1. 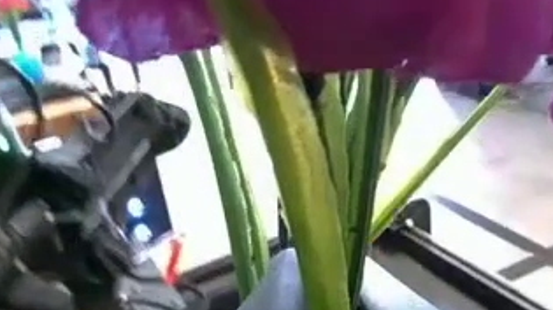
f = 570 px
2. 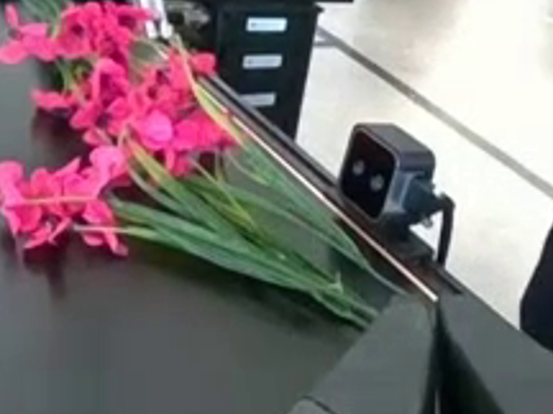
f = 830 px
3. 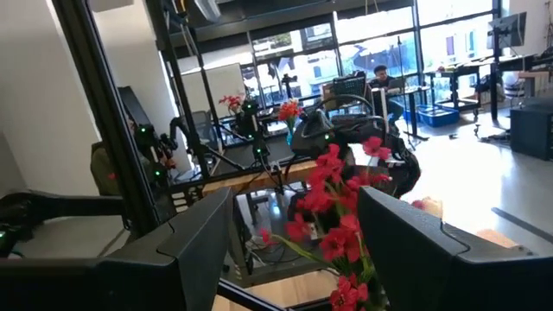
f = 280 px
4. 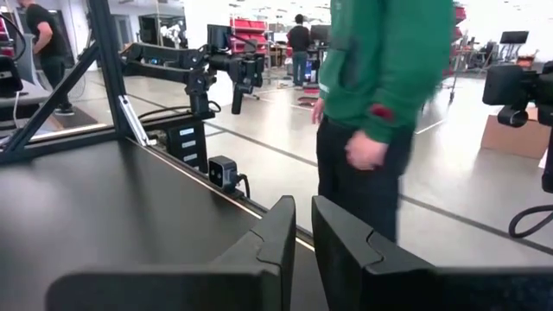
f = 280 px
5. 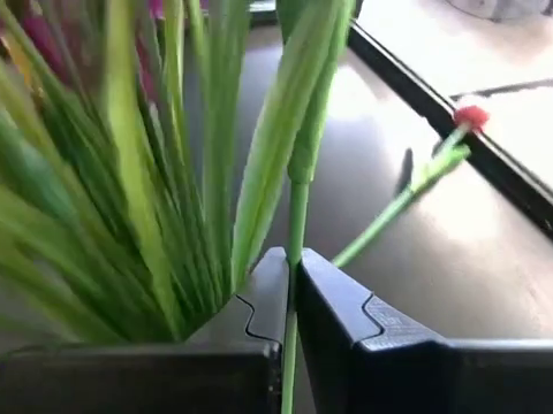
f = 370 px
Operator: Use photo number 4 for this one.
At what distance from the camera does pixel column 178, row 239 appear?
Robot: approximately 0.36 m
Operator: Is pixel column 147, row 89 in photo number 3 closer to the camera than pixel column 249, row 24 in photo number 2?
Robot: no
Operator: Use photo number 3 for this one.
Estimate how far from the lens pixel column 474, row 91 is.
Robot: approximately 3.93 m
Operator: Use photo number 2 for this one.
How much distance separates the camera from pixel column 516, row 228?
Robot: approximately 2.49 m
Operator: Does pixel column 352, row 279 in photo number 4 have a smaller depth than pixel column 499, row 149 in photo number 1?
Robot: yes
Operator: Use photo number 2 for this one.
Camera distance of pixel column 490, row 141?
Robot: approximately 3.05 m
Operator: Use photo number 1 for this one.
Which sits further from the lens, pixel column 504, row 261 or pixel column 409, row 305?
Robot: pixel column 504, row 261
